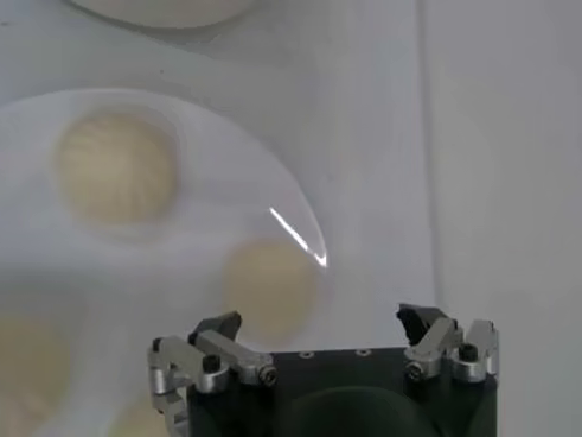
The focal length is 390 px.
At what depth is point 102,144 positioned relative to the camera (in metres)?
0.294

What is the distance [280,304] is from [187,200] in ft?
0.399

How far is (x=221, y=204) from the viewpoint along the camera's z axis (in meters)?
0.341

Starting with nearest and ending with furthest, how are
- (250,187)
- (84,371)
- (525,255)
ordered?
(84,371), (250,187), (525,255)

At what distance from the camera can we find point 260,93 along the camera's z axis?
393 millimetres

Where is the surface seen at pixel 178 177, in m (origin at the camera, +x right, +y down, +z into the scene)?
(-0.092, -0.034, 0.326)

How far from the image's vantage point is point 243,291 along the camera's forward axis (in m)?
0.338

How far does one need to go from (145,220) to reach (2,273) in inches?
3.78

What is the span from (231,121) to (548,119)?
17.33 inches

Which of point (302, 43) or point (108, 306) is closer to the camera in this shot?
point (108, 306)

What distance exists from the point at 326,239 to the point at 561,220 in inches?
13.31

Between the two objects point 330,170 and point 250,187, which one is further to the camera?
point 330,170

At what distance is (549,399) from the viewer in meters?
0.437

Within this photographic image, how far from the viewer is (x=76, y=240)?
0.930ft

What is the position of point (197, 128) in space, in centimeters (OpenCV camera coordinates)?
(-7.8, -7.4, 33.0)

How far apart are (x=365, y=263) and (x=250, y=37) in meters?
0.261

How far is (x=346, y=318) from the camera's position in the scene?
0.394 meters

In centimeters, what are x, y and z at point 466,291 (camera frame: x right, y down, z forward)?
(20.0, 8.3, 44.0)

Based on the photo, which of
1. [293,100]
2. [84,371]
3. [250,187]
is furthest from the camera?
[293,100]

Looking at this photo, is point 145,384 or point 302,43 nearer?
point 145,384

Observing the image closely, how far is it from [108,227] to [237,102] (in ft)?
0.546

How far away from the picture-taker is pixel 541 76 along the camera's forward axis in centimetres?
53.6

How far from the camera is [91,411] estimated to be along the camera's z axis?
0.269 m
